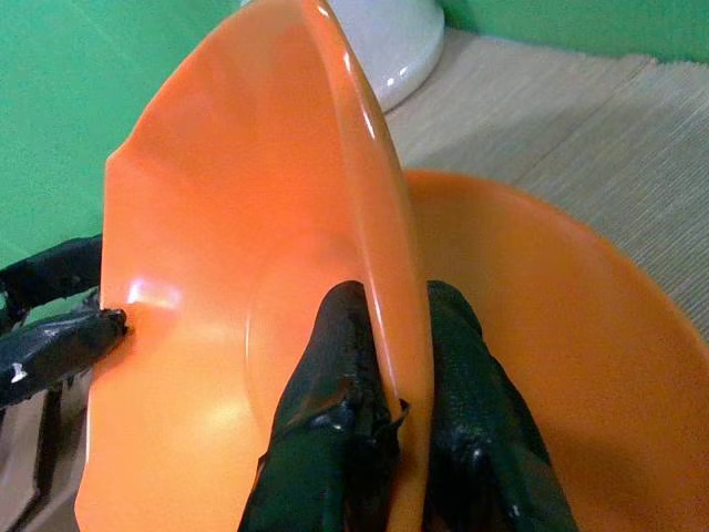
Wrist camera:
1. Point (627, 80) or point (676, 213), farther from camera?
point (627, 80)
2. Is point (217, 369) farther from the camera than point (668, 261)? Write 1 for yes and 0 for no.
1
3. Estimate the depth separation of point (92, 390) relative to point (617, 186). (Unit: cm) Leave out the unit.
3.1
